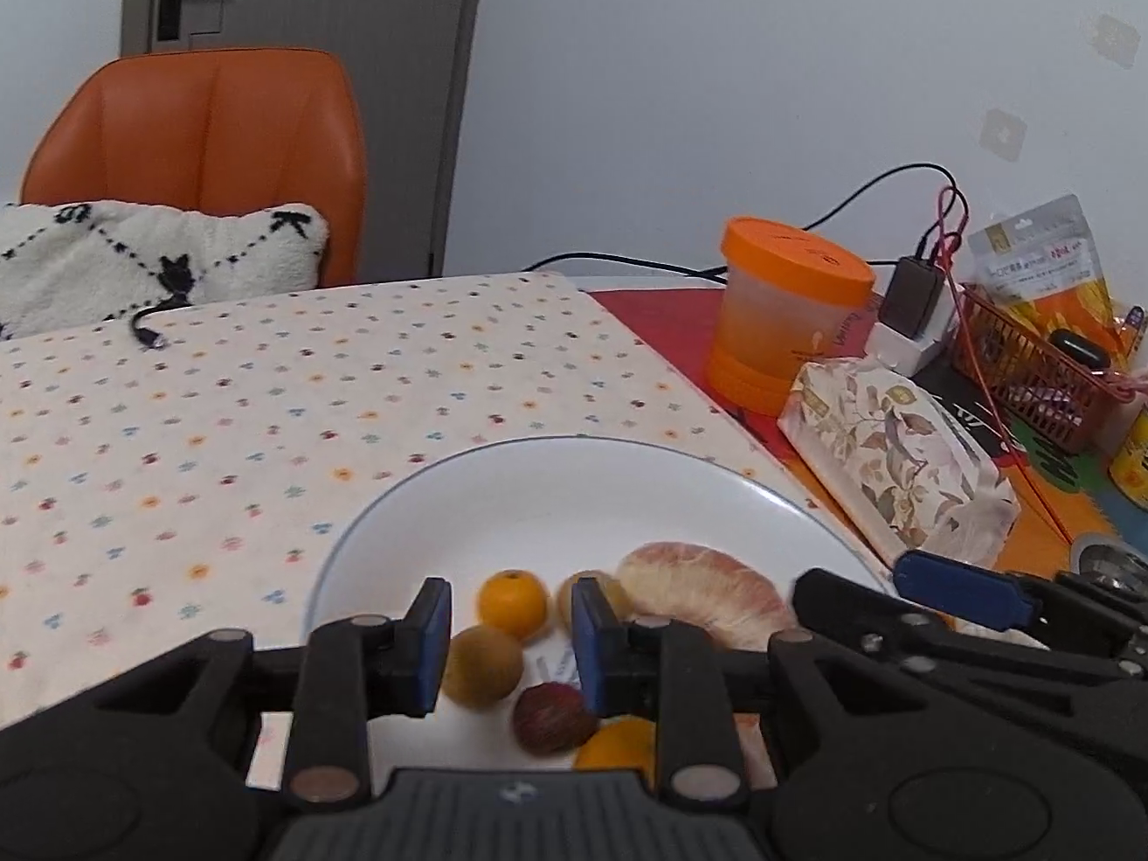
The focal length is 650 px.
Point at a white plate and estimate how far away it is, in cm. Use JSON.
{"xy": [554, 509], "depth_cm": 25.6}
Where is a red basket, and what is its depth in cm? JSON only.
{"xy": [1034, 382], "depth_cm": 47.1}
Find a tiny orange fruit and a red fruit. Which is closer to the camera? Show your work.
Tiny orange fruit: at (515, 603), depth: about 20.8 cm
Red fruit: at (554, 721), depth: about 17.1 cm
Comparison: 17.1 < 20.8
Answer: red fruit
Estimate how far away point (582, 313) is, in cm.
46.5
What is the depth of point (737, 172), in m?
0.90
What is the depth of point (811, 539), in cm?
24.0
